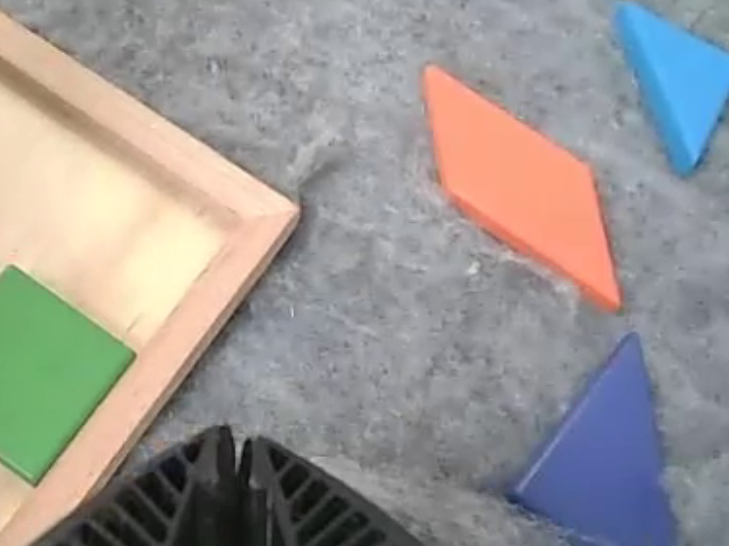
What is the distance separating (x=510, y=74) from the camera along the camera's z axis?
0.762ft

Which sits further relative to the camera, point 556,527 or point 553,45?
point 553,45

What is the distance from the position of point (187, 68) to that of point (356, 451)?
10.5 centimetres

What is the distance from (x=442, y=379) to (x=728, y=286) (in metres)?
0.072

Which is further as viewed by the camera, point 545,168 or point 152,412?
point 545,168

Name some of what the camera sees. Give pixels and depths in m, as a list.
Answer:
- dark blue triangle (603, 455): 0.196 m
- light blue triangle (681, 82): 0.229 m
- orange parallelogram (520, 187): 0.214 m

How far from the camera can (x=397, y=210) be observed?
216 mm

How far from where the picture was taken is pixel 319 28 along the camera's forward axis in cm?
23.1

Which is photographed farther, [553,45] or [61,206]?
[553,45]

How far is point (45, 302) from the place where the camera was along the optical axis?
18.6 cm

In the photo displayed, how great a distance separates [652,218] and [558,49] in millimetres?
50

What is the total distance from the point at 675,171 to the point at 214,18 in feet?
0.400

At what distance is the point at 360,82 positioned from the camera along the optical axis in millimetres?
227

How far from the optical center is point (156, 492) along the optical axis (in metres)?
0.111

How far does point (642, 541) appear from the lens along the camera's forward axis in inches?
7.52

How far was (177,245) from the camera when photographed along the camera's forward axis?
20.4 centimetres

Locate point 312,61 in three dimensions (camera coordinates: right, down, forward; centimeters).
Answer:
(-1.4, -5.4, 22.7)

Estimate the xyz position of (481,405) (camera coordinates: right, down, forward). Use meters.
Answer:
(0.026, 0.030, 0.203)
